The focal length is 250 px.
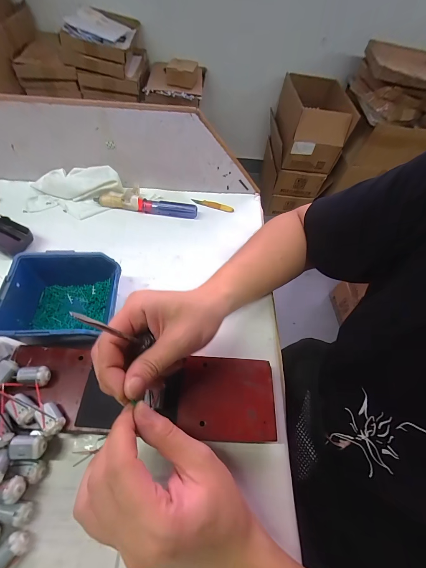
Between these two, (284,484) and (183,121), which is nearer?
(284,484)

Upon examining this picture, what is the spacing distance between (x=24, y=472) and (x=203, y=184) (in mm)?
478

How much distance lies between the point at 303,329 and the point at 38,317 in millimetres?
1183

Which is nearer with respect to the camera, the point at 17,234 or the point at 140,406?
the point at 140,406

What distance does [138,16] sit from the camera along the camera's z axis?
1.234m

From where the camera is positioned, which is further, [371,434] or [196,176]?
[196,176]

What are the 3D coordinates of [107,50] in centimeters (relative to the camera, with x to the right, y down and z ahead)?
(-42.8, -93.2, 107.8)

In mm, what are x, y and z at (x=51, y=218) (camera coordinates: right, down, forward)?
(-282, -113, 445)

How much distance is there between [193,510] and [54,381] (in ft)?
0.647

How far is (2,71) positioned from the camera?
3.488ft

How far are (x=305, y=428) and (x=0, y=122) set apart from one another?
2.112 feet

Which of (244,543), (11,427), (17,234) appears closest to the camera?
(244,543)

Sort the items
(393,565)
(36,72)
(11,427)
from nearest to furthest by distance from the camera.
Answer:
(11,427) → (393,565) → (36,72)

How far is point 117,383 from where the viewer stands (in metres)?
0.184

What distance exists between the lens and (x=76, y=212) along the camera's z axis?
447mm

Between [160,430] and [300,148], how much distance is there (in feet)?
5.013

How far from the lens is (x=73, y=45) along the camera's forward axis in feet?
3.477

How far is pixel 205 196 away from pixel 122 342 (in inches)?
14.35

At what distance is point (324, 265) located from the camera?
0.357 metres

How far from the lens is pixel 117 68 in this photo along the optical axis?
112.4cm

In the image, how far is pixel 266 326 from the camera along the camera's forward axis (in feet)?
1.140

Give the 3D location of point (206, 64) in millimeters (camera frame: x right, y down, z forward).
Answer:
(-44, -1244, 1540)

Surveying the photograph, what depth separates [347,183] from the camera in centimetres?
151.3
